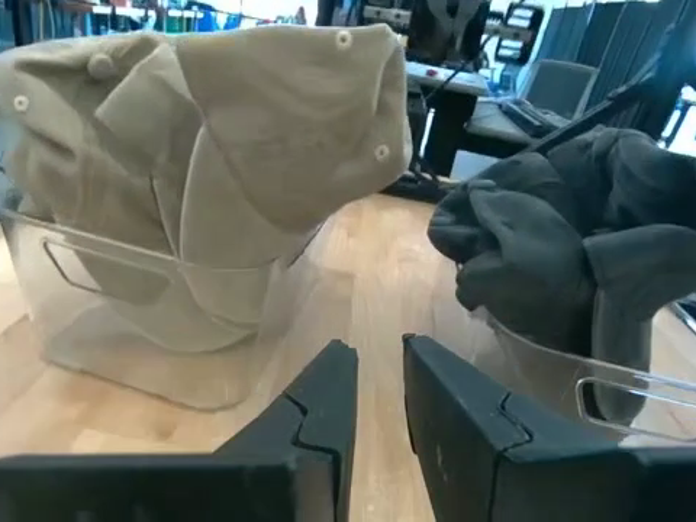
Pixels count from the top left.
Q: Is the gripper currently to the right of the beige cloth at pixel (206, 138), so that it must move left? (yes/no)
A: yes
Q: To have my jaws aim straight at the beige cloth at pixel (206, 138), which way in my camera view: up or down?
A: up
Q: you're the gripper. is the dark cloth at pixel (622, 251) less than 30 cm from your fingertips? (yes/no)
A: yes
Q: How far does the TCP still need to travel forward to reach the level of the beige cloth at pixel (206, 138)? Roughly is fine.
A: 16 cm
